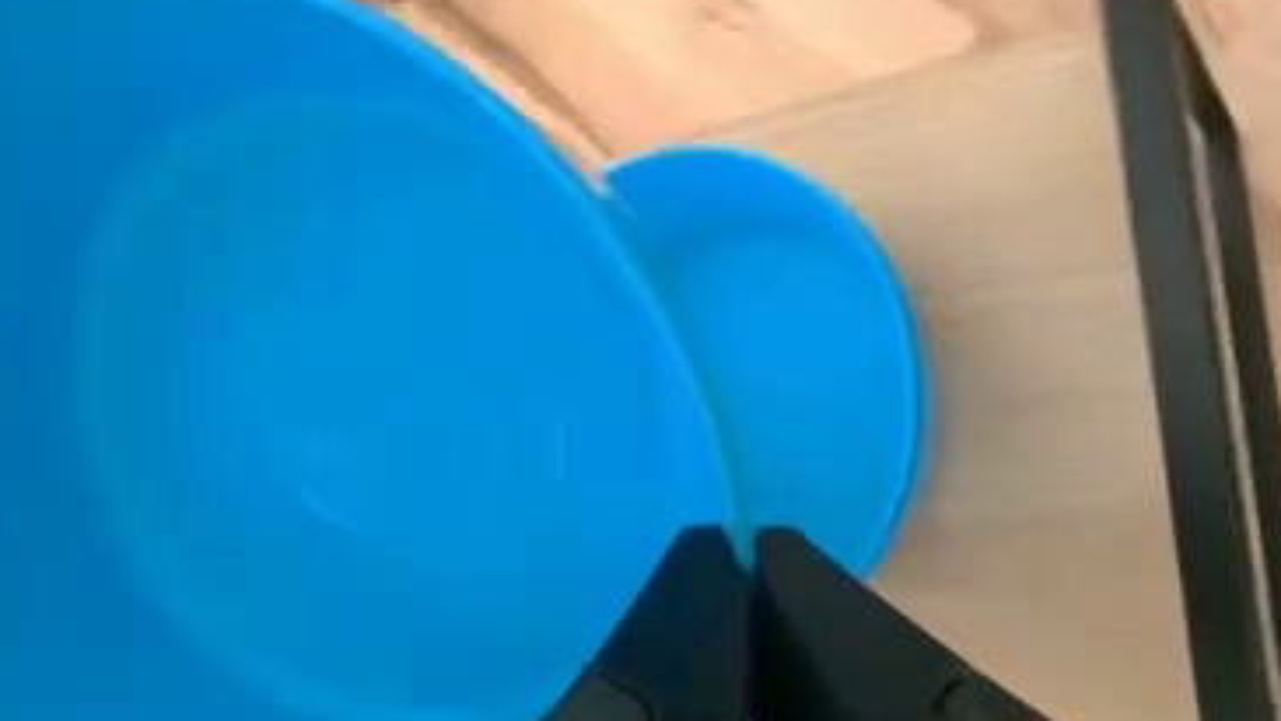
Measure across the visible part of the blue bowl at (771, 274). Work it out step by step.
Actual span ≈ 9.9 cm
Edge pixels: (718, 149), (883, 558)
Apparent span = √((883 − 718)² + (558 − 149)²) = 441 px
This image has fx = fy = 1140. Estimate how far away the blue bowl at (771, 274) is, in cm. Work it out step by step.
Depth = focal length × actual span ÷ apparent span = 1140 × 9.9 ÷ 441 = 25.6 cm
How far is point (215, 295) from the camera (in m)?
0.147
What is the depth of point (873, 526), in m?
0.237
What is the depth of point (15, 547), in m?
0.148
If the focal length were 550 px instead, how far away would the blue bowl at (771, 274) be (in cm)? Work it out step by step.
Depth = focal length × actual span ÷ apparent span = 550 × 9.9 ÷ 441 = 12.3 cm
